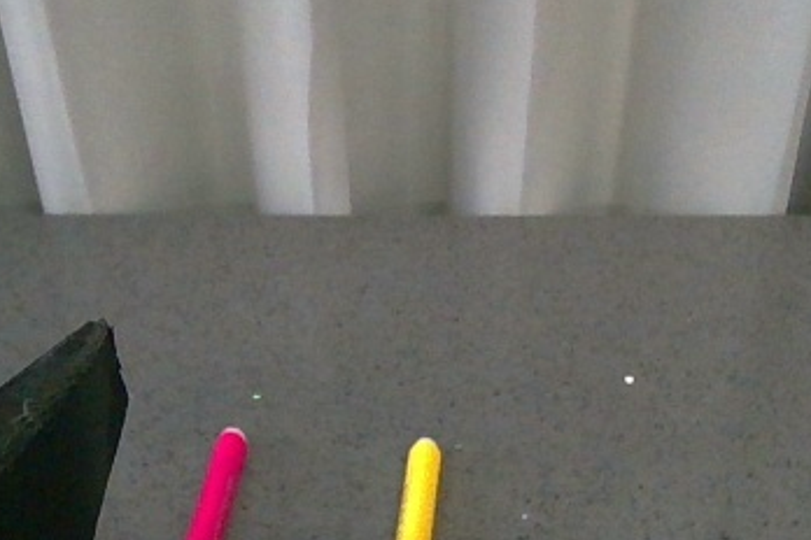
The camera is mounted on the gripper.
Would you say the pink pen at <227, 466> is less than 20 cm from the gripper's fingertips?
no
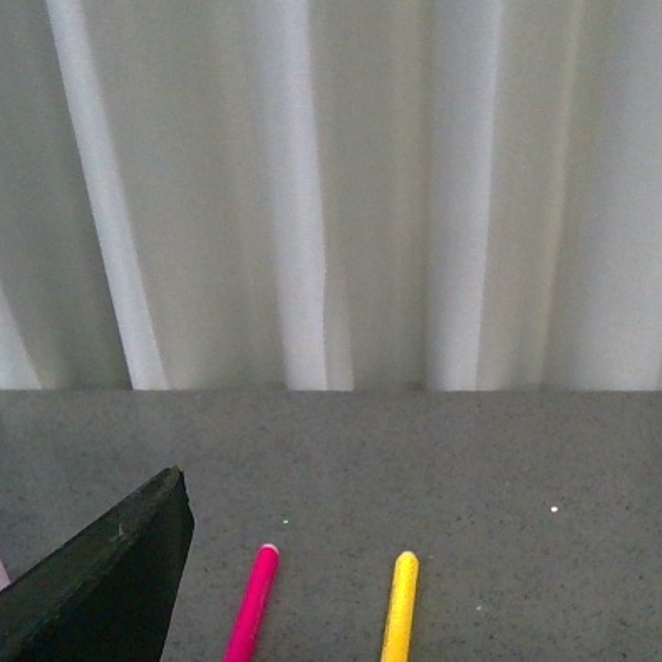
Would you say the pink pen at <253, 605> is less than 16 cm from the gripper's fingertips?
no
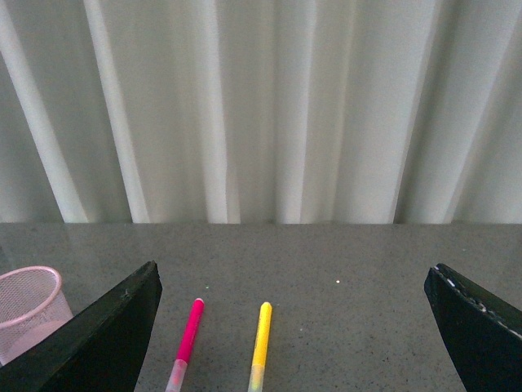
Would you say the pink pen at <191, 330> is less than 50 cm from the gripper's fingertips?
yes
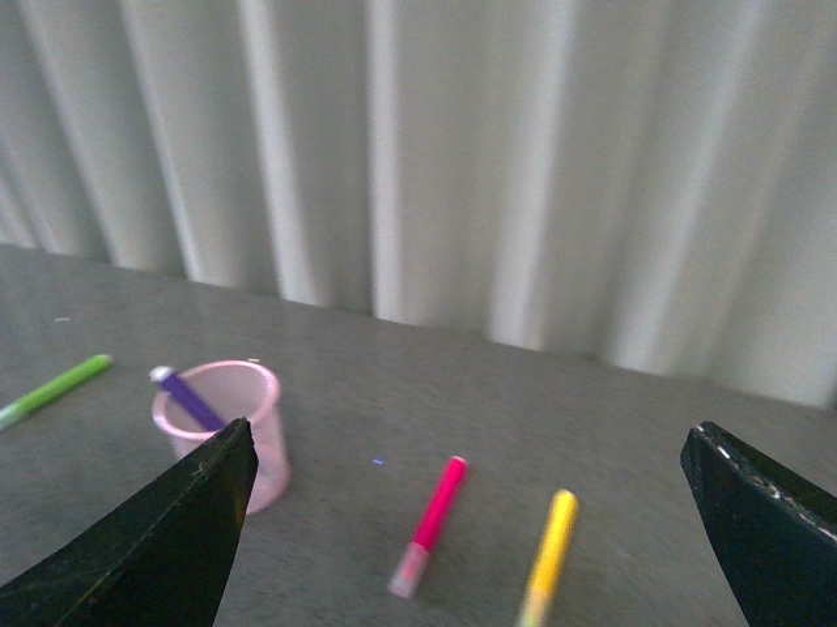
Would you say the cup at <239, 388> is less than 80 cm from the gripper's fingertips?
yes
